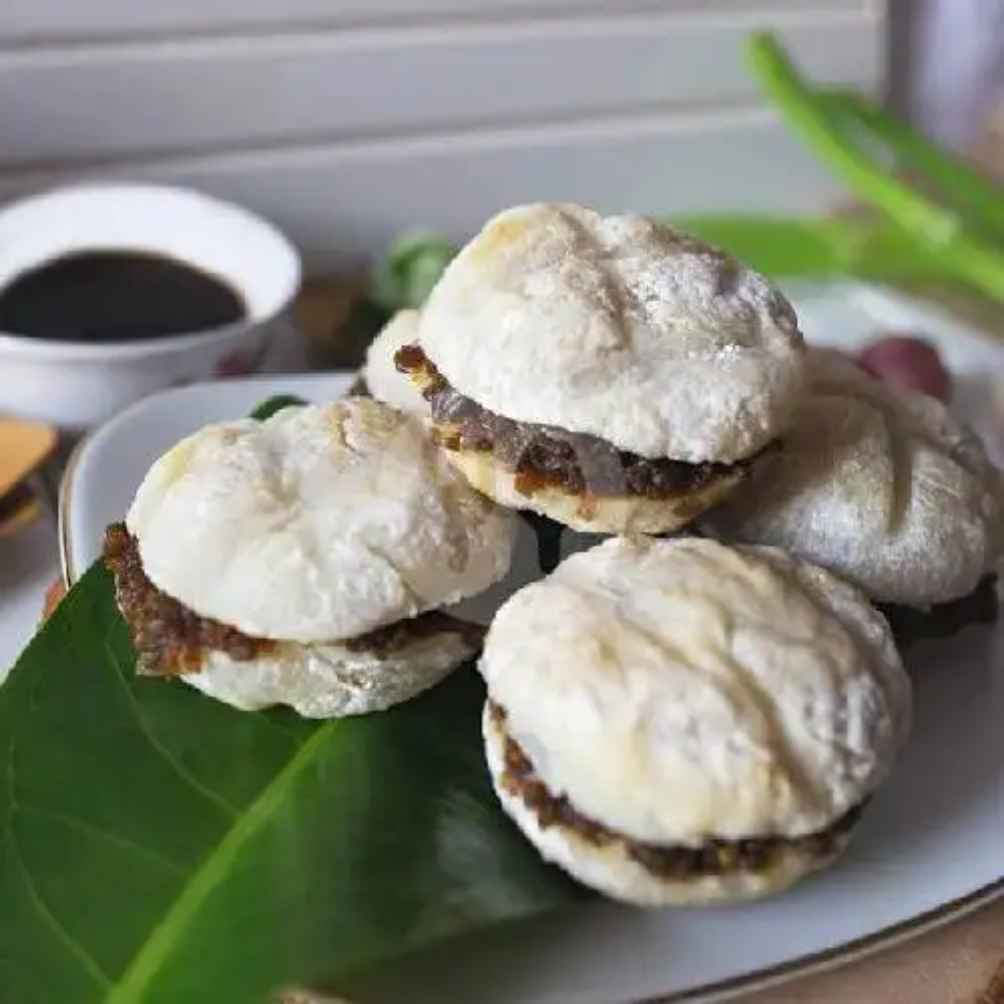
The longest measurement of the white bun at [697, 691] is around 8 cm.
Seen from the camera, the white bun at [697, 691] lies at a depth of 45 cm.
